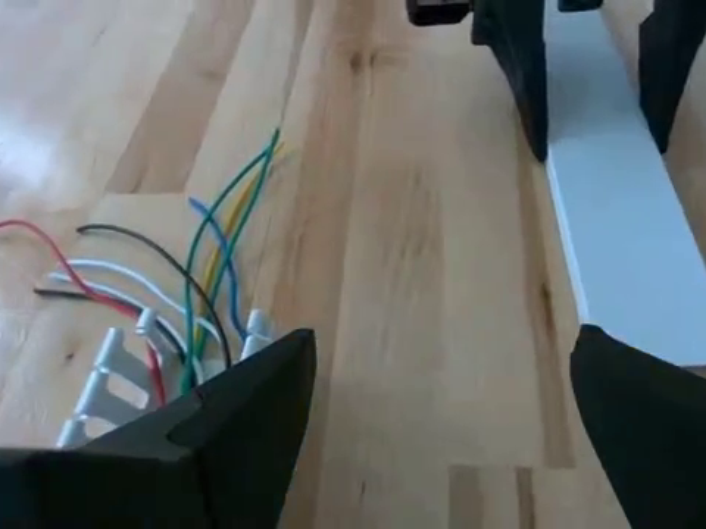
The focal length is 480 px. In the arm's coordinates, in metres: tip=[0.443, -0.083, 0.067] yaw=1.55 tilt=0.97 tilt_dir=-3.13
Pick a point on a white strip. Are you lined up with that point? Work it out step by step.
White strip: at (644, 288)
Going straight down, the gripper lands at: (437, 439)
Gap right in the image ≈ 0.083 m
Gap up in the image ≈ 0.052 m
Image right, in the arm's axes = (cos(yaw), sin(yaw)) = (cos(1.55), sin(1.55)) = (0.021, 1.000)
Image up, in the arm's axes = (-sin(yaw), cos(yaw)) = (-1.000, 0.021)
Move = gap right · image right + gap up · image up = 0.083 · (0.021, 1.000) + 0.052 · (-1.000, 0.021) = (-0.050, 0.084) m
New position = tip + move = (0.443, -0.083) + (-0.050, 0.084) = (0.393, 0.001) m
Length of the move = √((-0.050)² + 0.084²) = 0.098 m
Lined up (within 0.02 m)? 0.098 ≥ 0.02, so no
